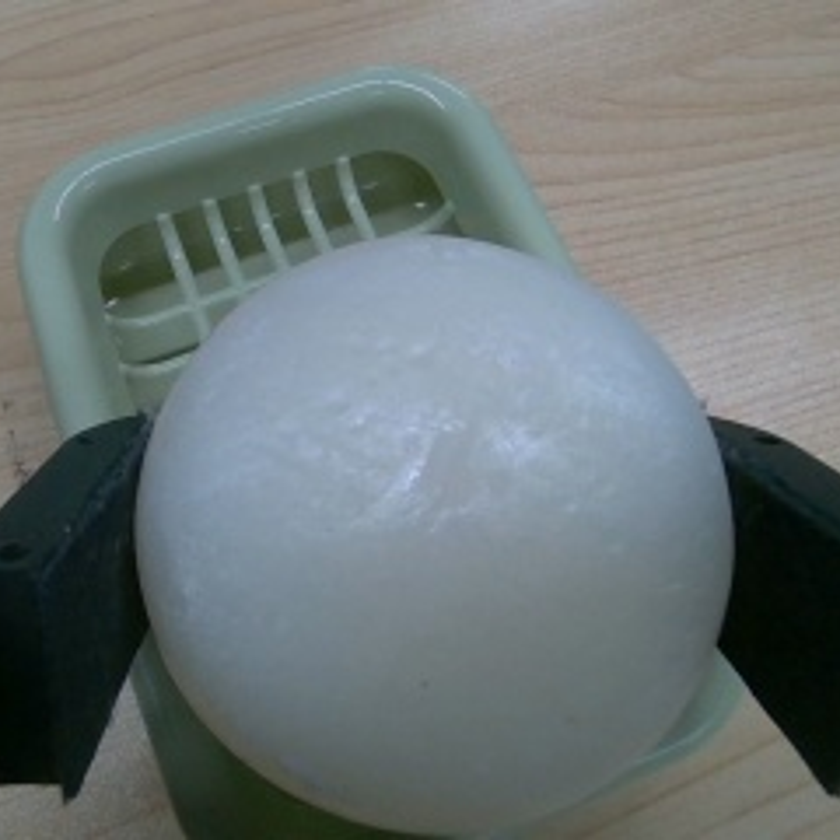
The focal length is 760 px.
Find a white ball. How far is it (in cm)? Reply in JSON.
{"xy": [435, 526], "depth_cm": 6.8}
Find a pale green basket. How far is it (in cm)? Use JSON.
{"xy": [173, 218], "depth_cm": 13.8}
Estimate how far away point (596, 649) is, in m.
0.069
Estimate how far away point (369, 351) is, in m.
0.073
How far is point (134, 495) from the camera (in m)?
0.085
